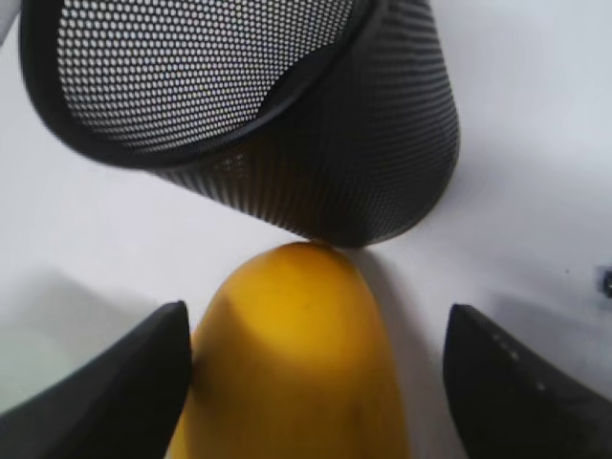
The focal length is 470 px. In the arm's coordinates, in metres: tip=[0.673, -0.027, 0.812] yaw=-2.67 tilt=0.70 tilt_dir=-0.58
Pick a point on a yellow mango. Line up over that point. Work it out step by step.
Yellow mango: at (296, 363)
Spot straight below the gripper: (316, 351)
Error right in the image ≈ 0.000 m
Error up in the image ≈ -0.001 m
Image right, in the arm's axes = (cos(yaw), sin(yaw)) = (cos(-2.67), sin(-2.67)) = (-0.891, -0.454)
Image up, in the arm's axes = (-sin(yaw), cos(yaw)) = (0.454, -0.891)
Move = error right × image right + error up × image up = 0.000 × (-0.891, -0.454) + (-0.001) × (0.454, -0.891) = (0.000, 0.001) m
Target = tip + move = (0.673, -0.027) + (0.000, 0.001) = (0.673, -0.026) m
Distance to move = √(0.000² + 0.001²) = 0.001 m
Lined up before moving (within 0.02 m)? 0.001 < 0.02, so yes
